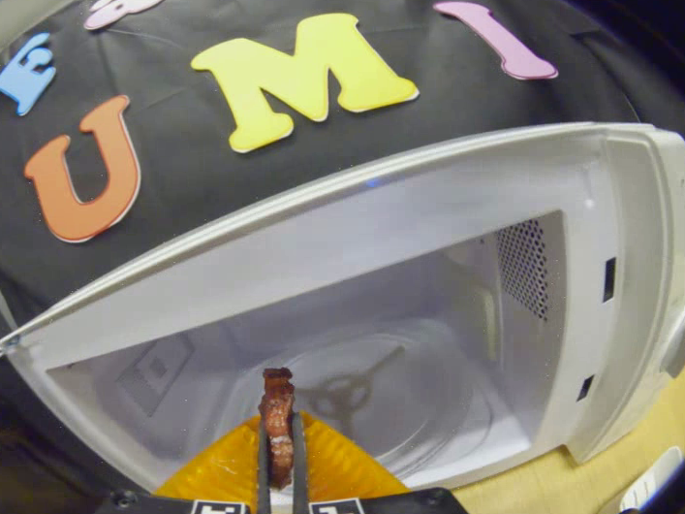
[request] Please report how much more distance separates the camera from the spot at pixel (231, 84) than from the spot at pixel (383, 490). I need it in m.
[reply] The gap is 0.41 m.
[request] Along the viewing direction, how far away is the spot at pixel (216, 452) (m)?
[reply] It's roughly 0.08 m from the lens.
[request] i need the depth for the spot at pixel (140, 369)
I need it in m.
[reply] About 0.19 m.
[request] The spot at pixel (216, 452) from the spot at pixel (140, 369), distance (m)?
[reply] Roughly 0.16 m in a straight line.
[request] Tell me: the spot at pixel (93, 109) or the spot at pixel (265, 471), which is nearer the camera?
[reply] That's the spot at pixel (265, 471).
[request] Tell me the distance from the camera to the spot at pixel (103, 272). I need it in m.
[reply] It's about 0.47 m away.
